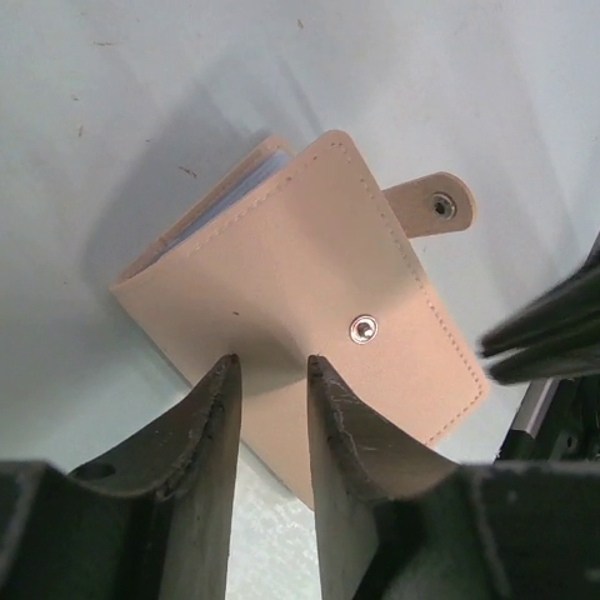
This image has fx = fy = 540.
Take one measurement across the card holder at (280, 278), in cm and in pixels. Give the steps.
Physical size ≈ 10.9 cm
Opposite edges: (226, 175), (456, 422)
Size in the image = √((456 - 226)² + (422 - 175)²) = 338 px
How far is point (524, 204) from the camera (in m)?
0.296
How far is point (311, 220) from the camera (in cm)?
14.1
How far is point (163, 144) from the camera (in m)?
0.158
